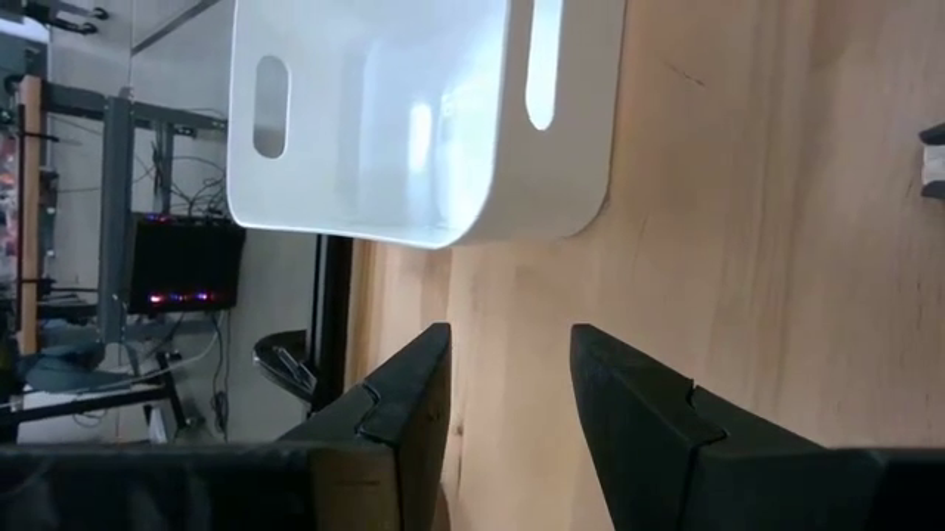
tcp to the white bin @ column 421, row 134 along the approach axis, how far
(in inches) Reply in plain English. The approach-axis offset between the TCP and the white bin is 7.2 in.
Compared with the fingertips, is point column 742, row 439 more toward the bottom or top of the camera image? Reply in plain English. Point column 742, row 439 is closer to the bottom edge than the fingertips.
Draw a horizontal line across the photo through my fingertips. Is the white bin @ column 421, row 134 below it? No.
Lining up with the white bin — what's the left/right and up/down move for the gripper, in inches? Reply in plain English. The sideways and vertical offset from the gripper's axis to the white bin is 1.6 in left and 1.4 in up.
